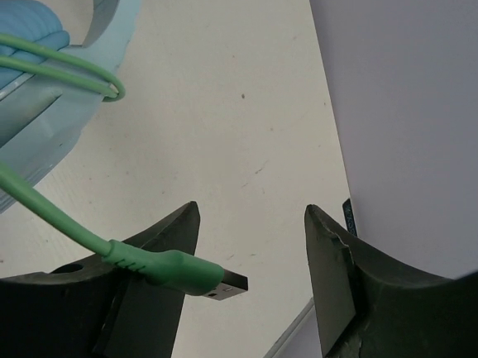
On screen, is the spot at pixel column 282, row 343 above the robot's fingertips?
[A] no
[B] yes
[A]
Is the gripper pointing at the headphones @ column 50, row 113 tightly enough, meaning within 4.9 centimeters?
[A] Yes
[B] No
[B]
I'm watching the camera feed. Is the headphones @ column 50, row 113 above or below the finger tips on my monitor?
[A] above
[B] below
[A]
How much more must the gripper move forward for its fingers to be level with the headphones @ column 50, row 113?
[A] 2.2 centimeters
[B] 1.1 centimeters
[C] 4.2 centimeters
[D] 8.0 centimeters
[B]
